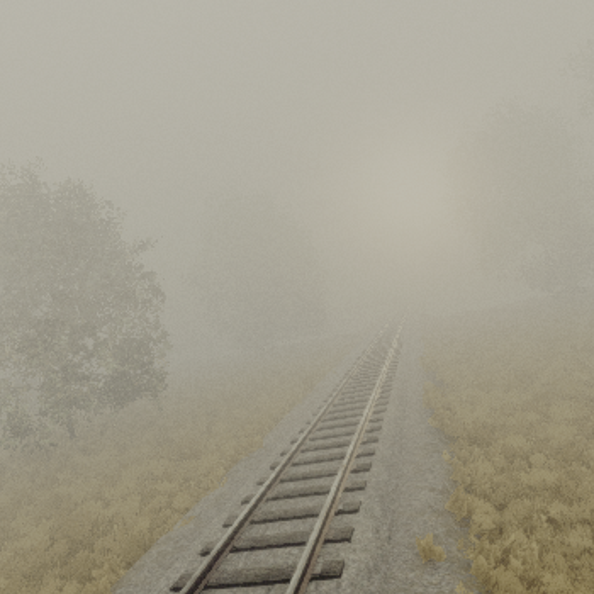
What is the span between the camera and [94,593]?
9257 mm

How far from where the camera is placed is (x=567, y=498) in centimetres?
995

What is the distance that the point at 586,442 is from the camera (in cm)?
1251

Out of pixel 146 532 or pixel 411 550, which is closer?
pixel 411 550

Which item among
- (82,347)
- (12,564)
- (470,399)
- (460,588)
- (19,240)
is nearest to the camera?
(460,588)

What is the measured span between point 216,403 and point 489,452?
55.7 ft

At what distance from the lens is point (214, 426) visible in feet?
69.6

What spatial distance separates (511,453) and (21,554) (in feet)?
35.3

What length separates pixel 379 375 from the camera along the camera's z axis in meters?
25.0

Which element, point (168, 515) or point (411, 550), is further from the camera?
point (168, 515)

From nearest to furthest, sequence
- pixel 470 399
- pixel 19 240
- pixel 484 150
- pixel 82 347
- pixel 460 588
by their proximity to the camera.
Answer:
pixel 460 588
pixel 470 399
pixel 19 240
pixel 82 347
pixel 484 150

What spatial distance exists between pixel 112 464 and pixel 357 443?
9731 mm

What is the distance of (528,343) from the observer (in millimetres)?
27029

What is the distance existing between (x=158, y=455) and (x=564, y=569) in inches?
541

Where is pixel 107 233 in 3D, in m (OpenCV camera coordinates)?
(-9.20, -3.17, 25.48)

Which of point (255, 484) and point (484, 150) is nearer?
point (255, 484)

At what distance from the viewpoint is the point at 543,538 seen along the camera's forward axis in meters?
8.89
